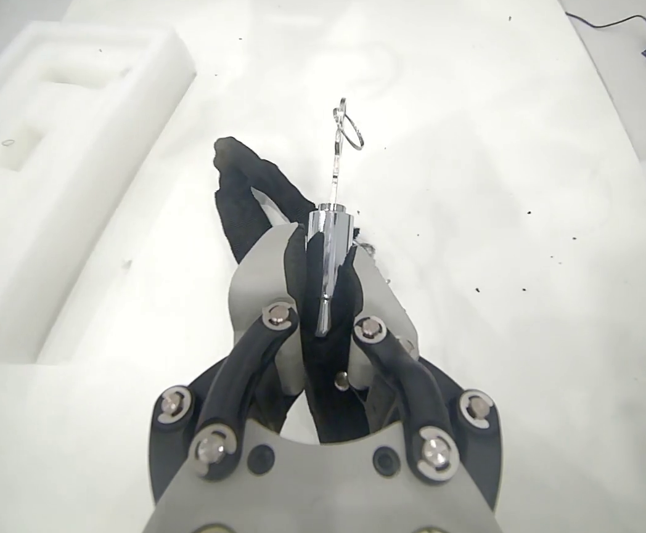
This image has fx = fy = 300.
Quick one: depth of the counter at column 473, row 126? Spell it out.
two hundred thirty-eight millimetres
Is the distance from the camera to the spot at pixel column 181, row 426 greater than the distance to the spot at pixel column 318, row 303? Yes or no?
no
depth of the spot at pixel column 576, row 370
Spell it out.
one hundred seventy-nine millimetres
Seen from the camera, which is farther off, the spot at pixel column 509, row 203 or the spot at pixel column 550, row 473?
the spot at pixel column 509, row 203
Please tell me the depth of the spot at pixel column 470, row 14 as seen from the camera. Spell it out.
two hundred seventy-five millimetres
